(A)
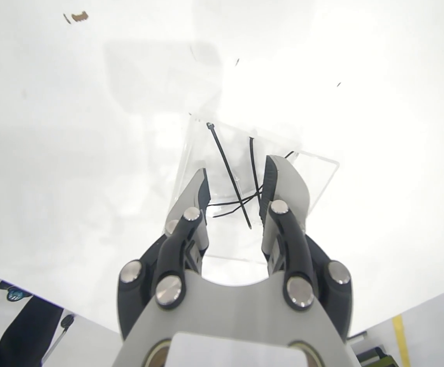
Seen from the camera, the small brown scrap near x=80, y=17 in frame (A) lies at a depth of 96 mm.
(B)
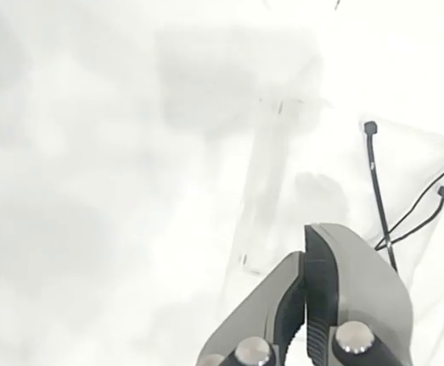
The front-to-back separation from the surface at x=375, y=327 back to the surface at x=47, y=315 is 140 mm.
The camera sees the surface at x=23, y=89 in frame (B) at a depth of 196 mm.
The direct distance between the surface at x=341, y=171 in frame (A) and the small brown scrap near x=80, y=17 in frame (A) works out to 216 mm.
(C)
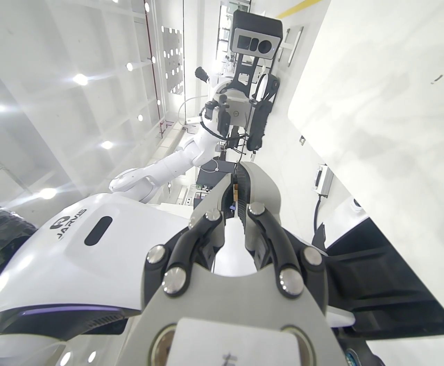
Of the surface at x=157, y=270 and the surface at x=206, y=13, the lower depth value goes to the surface at x=157, y=270.
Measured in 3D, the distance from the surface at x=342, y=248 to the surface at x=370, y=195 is 520 mm.
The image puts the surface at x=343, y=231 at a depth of 669 mm.
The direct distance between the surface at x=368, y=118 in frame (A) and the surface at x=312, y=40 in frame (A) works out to 78 mm.
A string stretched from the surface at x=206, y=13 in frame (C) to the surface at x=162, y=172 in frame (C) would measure 7272 mm.
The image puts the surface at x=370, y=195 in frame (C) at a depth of 281 mm.
